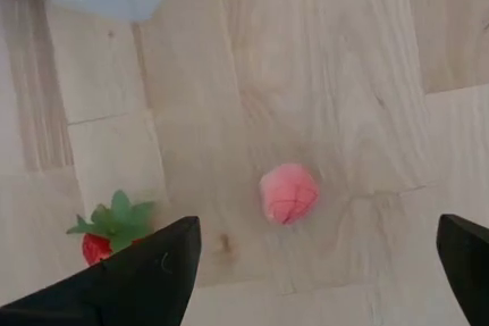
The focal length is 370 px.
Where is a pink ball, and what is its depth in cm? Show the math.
Pixel: (289, 193)
Edge pixels: (262, 206), (315, 179)
Size in pixels = sqrt((315 - 262)^2 + (206 - 179)^2) = 59 px
Actual size: about 2.7 cm
Distance = focal length * actual size / size in pixels = 370 * 2.7 / 59 = 16.9 cm
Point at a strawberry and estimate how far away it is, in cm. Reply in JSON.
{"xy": [109, 232], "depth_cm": 17.1}
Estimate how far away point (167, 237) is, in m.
0.088
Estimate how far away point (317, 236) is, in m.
0.184
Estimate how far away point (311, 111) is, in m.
0.183
